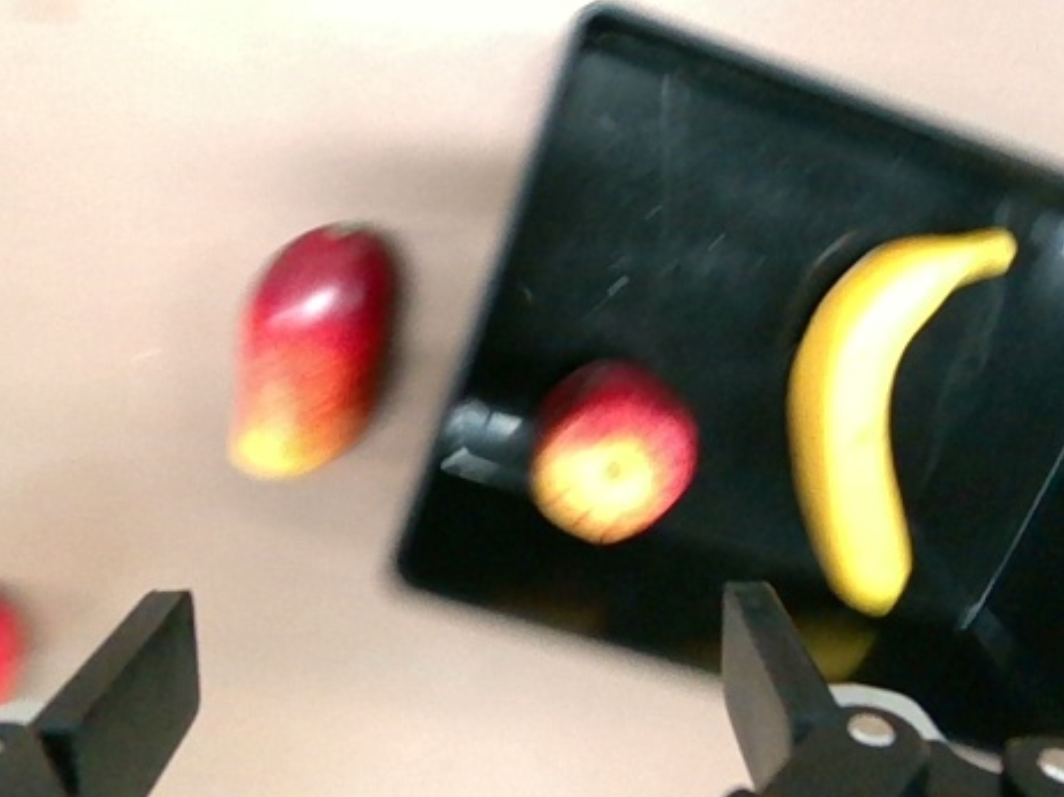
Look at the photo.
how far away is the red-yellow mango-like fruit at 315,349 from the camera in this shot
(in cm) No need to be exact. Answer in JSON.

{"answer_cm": 37}

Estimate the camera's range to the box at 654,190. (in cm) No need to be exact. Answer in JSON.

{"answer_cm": 41}

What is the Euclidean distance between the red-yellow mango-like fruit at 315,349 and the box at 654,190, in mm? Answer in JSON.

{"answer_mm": 166}

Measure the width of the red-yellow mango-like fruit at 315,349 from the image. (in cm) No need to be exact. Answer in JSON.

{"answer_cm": 6}

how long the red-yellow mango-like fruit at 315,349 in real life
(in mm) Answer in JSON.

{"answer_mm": 110}

